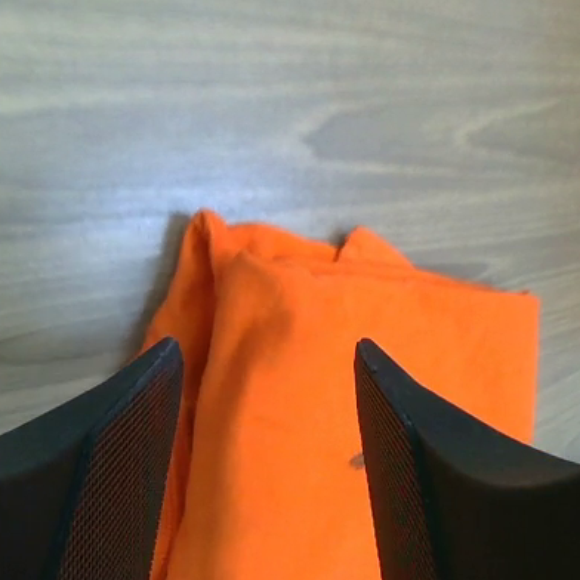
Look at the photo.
Right now, the orange cloth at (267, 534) is 99 mm from the gripper tips.
